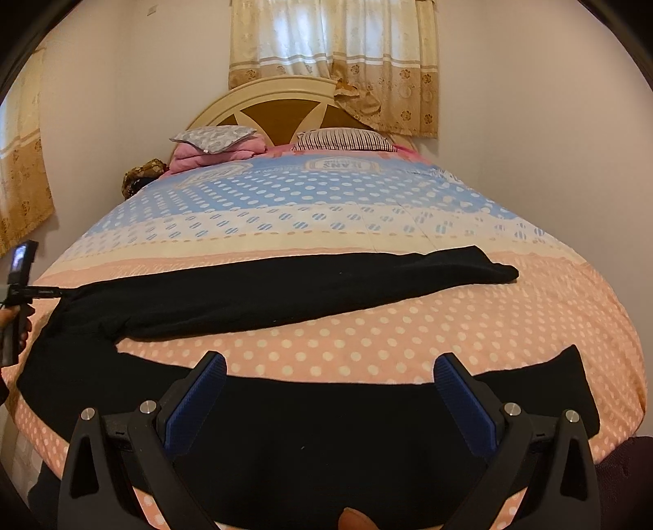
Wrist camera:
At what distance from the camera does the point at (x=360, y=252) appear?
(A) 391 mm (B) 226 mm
A
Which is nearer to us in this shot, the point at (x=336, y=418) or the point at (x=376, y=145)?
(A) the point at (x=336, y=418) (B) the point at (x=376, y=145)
A
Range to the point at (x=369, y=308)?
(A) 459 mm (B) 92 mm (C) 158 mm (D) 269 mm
D
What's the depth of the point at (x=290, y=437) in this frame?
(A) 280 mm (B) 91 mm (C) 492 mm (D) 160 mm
D
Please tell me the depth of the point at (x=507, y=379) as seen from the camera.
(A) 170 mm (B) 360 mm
A
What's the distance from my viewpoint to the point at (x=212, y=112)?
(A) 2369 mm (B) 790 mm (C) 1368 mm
C
